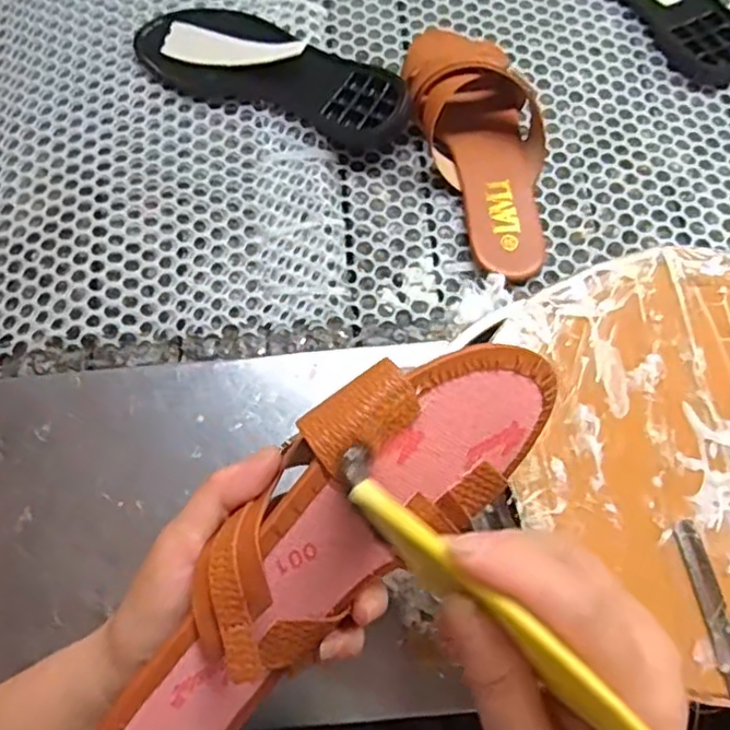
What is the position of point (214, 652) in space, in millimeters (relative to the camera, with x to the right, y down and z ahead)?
(-57, 110, 261)

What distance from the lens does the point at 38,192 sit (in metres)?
0.552

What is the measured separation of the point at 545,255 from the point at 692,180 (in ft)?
0.460

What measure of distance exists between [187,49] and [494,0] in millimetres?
283

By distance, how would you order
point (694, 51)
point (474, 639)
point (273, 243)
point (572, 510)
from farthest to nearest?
point (694, 51) > point (273, 243) > point (572, 510) > point (474, 639)

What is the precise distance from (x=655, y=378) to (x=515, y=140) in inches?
10.12

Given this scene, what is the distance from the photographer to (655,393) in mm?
391

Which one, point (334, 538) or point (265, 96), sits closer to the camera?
point (334, 538)

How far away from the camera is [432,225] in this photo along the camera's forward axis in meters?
0.540

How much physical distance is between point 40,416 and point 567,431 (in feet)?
1.141

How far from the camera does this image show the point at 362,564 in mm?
284

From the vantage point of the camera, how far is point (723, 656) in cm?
34.5

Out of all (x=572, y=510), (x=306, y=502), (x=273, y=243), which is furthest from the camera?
(x=273, y=243)

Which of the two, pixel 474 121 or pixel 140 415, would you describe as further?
pixel 474 121

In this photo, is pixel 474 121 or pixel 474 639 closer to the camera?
pixel 474 639

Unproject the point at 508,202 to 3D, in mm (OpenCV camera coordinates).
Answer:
(112, -126, 528)

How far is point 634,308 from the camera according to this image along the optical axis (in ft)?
1.329

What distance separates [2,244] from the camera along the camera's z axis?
53.8 centimetres

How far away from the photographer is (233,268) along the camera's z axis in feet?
1.729

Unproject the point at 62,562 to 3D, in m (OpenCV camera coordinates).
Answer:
(-0.198, 0.130, 0.448)

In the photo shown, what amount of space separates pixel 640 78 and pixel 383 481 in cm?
49.4

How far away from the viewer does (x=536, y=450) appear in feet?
1.256

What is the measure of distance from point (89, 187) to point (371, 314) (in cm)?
25.3
